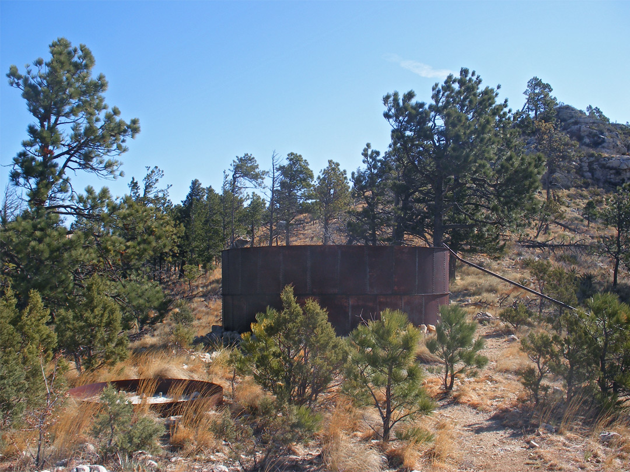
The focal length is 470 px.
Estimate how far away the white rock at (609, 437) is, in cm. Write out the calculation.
Edges: (598, 440), (621, 435)
Actual size: about 30.3 cm
Size in pixels = sqrt((621 - 598)^2 + (440 - 435)^2) = 24 px
Distance from the camera = focal length * actual size / size in pixels = 470 * 30.3 / 24 = 593.4 cm
